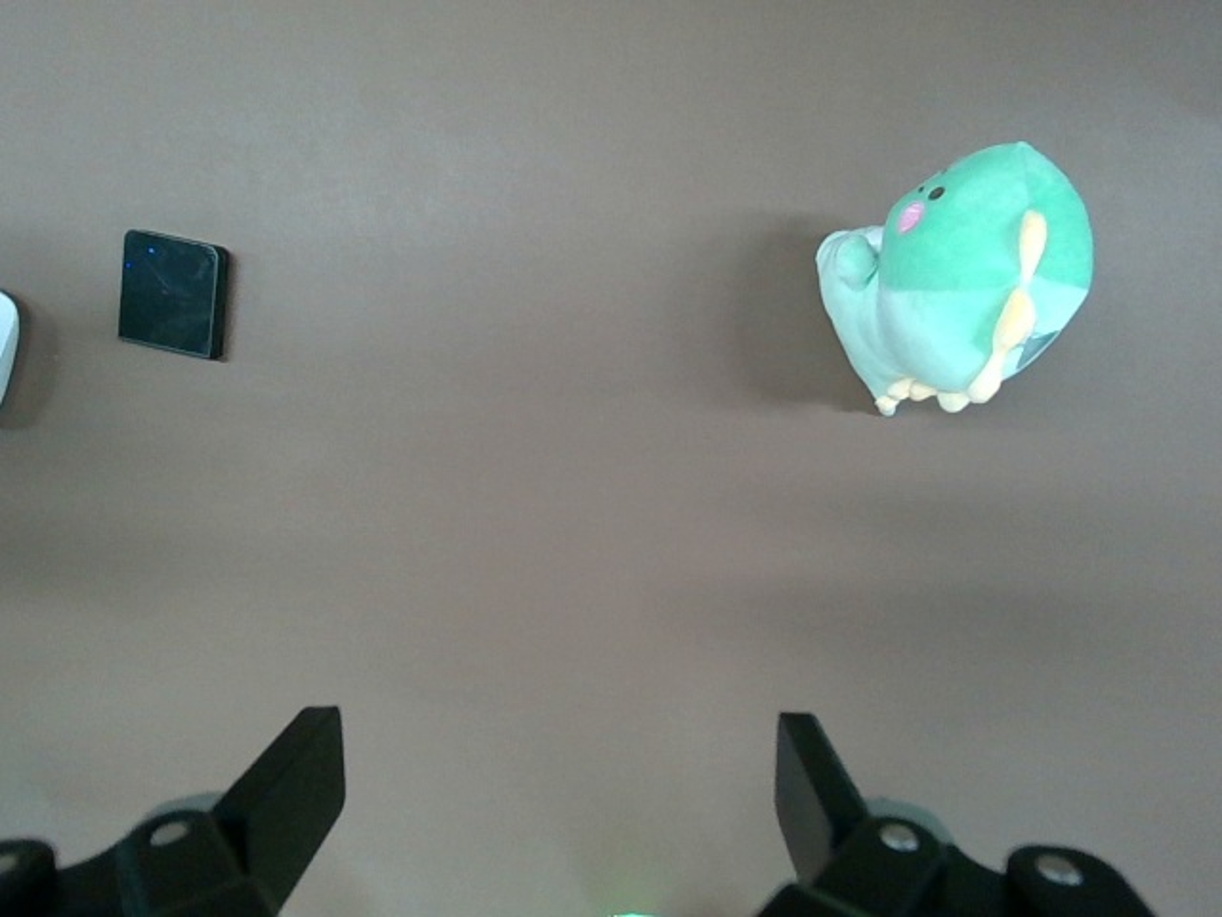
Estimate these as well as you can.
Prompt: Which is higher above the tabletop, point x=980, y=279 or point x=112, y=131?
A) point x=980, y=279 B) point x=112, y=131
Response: A)

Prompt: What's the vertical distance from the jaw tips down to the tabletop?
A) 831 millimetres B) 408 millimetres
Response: B)

